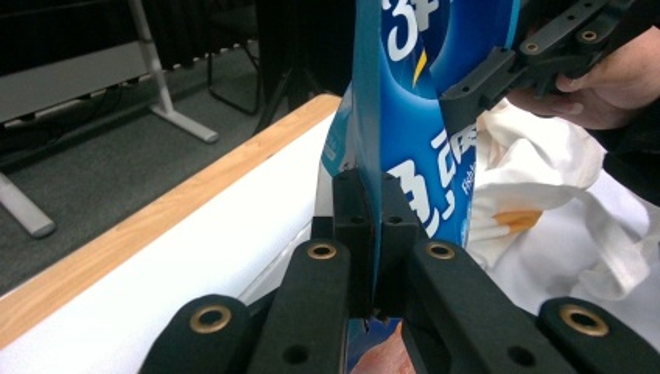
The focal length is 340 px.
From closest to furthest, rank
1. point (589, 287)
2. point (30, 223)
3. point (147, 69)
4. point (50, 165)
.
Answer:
point (589, 287) < point (30, 223) < point (50, 165) < point (147, 69)

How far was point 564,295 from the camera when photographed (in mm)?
356

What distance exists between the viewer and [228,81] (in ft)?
6.97

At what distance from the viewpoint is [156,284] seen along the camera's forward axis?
348mm

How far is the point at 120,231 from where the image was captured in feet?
1.40

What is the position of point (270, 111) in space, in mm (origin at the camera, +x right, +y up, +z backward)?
(-286, 360, -1605)

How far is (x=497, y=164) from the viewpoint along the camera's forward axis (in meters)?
0.47

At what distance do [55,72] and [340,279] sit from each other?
1780 mm

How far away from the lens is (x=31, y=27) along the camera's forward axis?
128.7cm

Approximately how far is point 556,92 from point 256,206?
0.34m

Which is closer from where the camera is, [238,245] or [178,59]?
[238,245]

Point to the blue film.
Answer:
(389, 147)

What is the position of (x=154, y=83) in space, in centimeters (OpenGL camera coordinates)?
(-87.7, 52.0, -168.0)

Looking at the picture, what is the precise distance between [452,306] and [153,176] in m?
1.58

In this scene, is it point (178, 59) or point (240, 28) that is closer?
point (240, 28)

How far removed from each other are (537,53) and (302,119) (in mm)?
523

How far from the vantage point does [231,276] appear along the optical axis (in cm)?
35.9

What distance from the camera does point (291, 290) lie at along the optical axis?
0.06m
